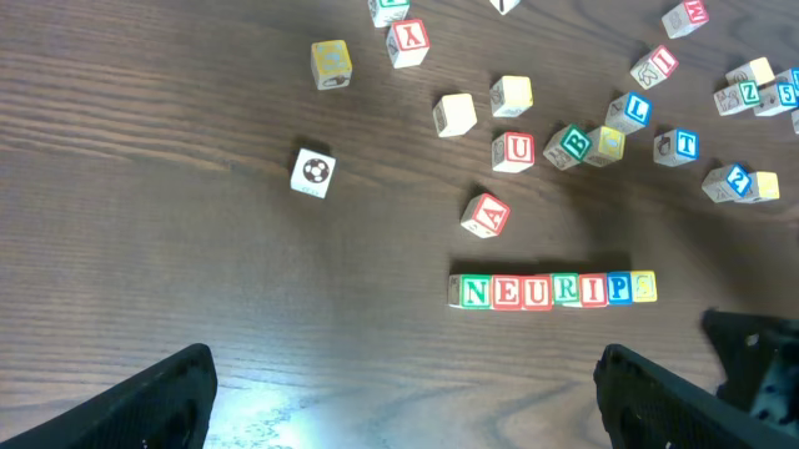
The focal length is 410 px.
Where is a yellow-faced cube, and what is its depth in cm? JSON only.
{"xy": [643, 287], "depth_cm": 40.2}
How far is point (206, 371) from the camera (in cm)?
9.5
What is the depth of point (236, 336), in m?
0.333
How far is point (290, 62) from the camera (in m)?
0.379
